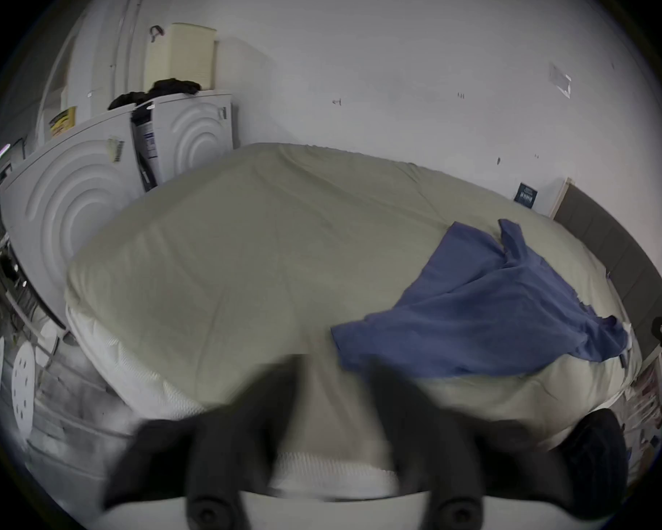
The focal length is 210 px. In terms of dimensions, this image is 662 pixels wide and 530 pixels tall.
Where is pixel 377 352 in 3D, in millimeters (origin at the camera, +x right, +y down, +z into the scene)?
(47, 89, 194)

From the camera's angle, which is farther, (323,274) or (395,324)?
(323,274)

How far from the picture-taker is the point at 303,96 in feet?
2.911

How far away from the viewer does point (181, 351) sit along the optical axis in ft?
0.580

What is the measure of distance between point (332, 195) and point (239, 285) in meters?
0.312

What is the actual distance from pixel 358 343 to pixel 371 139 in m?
1.112

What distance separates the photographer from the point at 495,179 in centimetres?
91.6

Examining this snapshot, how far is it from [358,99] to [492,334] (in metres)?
1.162

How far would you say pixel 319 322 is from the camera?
224 mm

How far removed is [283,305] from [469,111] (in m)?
1.276

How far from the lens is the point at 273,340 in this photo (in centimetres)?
20.2

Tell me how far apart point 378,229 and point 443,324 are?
0.701 ft

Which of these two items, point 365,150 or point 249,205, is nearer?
point 249,205

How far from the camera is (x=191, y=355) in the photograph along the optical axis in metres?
0.175

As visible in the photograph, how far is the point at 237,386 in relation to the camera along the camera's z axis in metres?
0.160

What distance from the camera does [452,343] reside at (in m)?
0.207

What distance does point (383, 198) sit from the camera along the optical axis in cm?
49.0

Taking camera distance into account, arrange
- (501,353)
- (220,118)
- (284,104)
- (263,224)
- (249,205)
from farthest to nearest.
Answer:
(284,104) > (220,118) > (249,205) > (263,224) > (501,353)

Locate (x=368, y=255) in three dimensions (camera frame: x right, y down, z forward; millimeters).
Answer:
(59, -16, 320)

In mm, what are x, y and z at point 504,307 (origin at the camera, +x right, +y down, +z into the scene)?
(270, 66, 241)

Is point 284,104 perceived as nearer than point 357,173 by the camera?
No

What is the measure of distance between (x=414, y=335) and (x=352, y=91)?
116.6 centimetres

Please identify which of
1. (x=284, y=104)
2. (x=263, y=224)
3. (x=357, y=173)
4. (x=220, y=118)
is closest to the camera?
(x=263, y=224)
